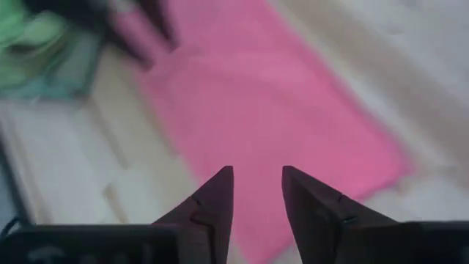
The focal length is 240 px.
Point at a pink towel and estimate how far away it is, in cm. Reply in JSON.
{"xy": [256, 112], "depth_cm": 22.1}
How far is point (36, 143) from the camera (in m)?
0.29
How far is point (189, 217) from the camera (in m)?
0.06
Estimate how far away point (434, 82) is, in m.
0.18
